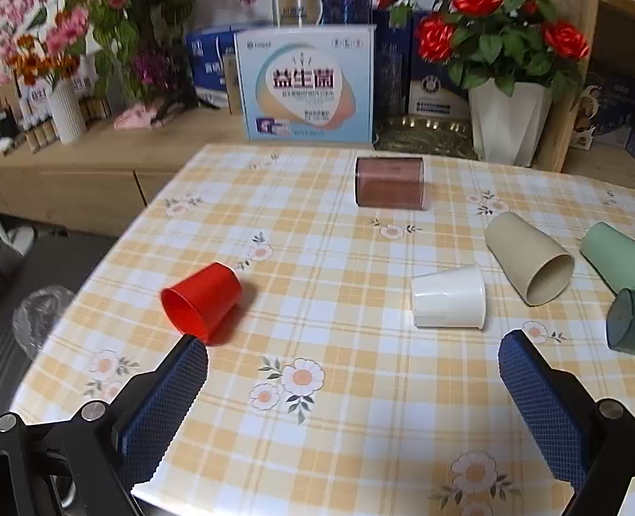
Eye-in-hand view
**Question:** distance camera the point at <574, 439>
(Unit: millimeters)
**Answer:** around 60 millimeters

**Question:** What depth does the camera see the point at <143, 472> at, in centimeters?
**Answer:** around 7.1 centimeters

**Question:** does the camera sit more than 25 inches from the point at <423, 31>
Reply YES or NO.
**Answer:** NO

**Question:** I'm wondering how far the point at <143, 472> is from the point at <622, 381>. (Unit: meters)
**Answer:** around 0.412 meters

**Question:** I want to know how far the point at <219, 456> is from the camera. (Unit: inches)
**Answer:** around 10.4 inches

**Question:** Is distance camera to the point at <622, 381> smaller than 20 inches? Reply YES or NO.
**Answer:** YES

